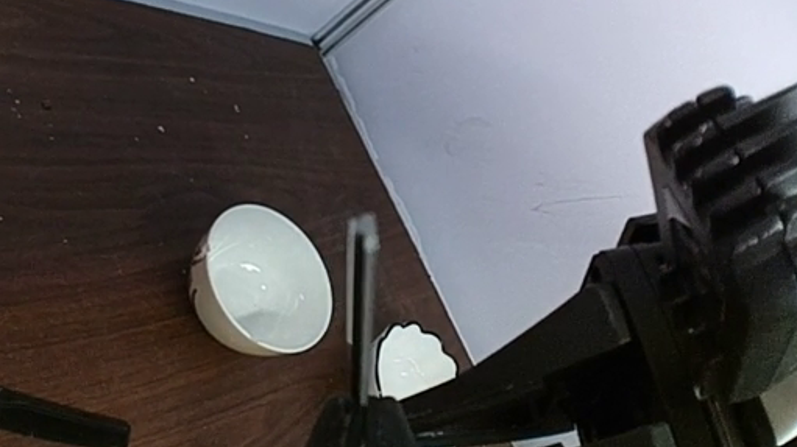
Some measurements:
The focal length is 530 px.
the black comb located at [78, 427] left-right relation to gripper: left
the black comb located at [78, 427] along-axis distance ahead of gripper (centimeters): 10.0
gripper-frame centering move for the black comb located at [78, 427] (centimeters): left 17.1, down 17.4
